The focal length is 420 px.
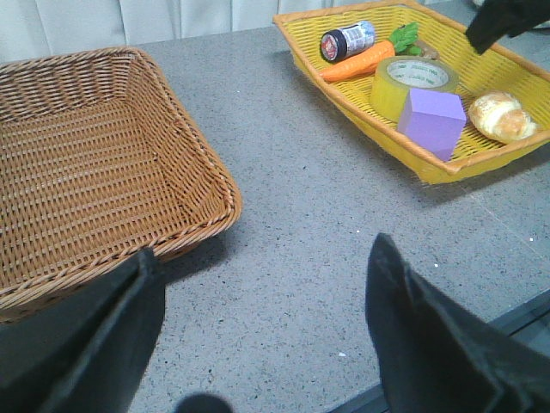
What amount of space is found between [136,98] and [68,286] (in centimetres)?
29.8

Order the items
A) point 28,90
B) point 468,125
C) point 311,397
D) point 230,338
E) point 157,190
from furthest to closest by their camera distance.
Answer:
1. point 468,125
2. point 28,90
3. point 157,190
4. point 230,338
5. point 311,397

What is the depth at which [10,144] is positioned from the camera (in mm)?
480

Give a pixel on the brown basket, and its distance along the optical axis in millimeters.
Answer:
(95, 188), 434 millimeters

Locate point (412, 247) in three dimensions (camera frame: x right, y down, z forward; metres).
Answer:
(0.137, 0.060, 0.424)

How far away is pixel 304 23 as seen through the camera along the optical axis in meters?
0.659

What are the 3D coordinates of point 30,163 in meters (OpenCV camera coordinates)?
(-0.264, -0.025, 0.458)

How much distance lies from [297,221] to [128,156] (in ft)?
0.671

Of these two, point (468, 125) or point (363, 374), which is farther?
point (468, 125)

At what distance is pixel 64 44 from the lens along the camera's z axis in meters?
0.656

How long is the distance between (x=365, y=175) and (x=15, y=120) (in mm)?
426

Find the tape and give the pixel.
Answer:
[414, 82]

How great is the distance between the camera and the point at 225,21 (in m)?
0.756

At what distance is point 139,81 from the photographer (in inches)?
20.79

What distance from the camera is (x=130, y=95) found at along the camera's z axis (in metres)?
0.548

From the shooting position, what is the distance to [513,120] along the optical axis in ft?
1.695

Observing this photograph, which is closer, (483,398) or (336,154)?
(483,398)

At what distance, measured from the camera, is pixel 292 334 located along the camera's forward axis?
13.74 inches

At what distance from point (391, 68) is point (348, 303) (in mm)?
355
